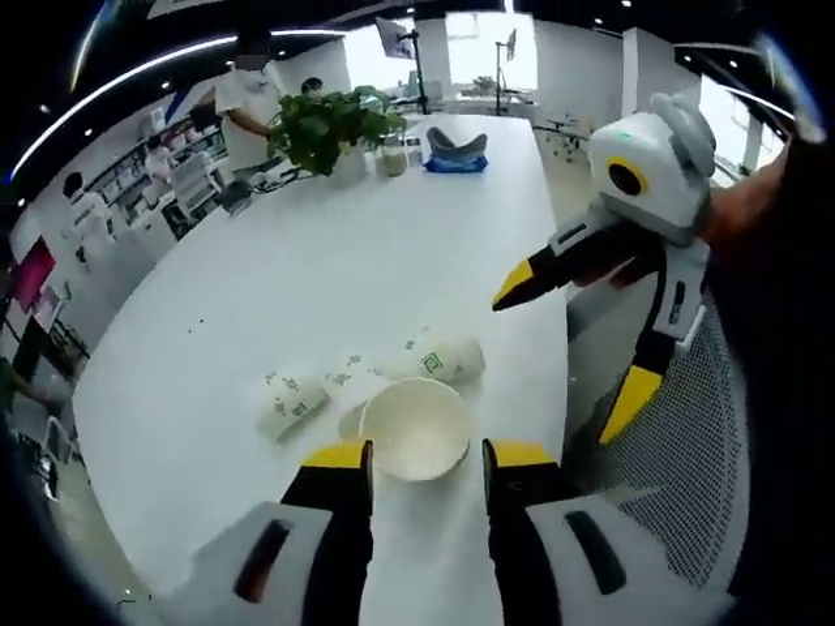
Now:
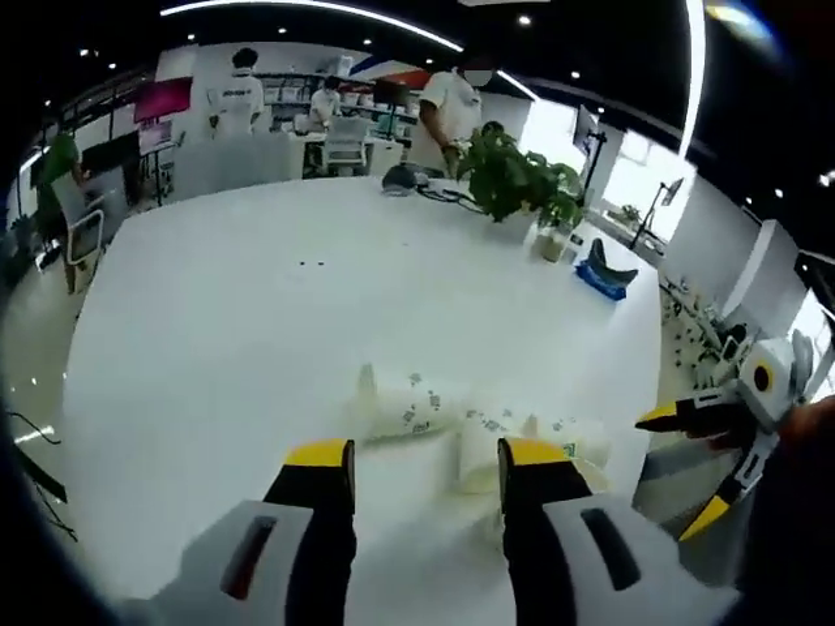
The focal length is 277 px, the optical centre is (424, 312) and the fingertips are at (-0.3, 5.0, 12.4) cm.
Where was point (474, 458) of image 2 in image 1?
[339, 412]
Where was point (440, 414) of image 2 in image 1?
[305, 391]
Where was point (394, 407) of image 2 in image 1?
[266, 407]
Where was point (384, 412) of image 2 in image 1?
[260, 415]
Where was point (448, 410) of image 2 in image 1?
[312, 385]
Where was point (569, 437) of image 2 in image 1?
[425, 349]
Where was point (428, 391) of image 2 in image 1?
[282, 380]
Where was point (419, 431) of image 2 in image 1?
[301, 413]
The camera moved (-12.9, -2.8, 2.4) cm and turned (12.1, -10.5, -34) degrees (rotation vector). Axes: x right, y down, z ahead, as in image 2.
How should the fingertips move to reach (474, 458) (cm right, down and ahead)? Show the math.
Same point in image 1: (339, 412)
Lens distortion: too large to triangulate
Depth ≈ 20.4 cm
Right of the camera ≈ 4.1 cm
Down from the camera ≈ 12.1 cm
Offset = (right, down, depth) - fingertips = (4.1, 12.1, 20.4) - (-0.3, 5.0, 12.4) = (4.4, 7.1, 8.0) cm
Would the fingertips close on that exact spot? no
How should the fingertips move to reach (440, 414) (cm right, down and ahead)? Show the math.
Same point in image 1: (305, 391)
Lens distortion: too large to triangulate
Depth ≈ 23.5 cm
Right of the camera ≈ 1.4 cm
Down from the camera ≈ 9.1 cm
Offset = (right, down, depth) - fingertips = (1.4, 9.1, 23.5) - (-0.3, 5.0, 12.4) = (1.7, 4.1, 11.1) cm
Would the fingertips close on that exact spot? no
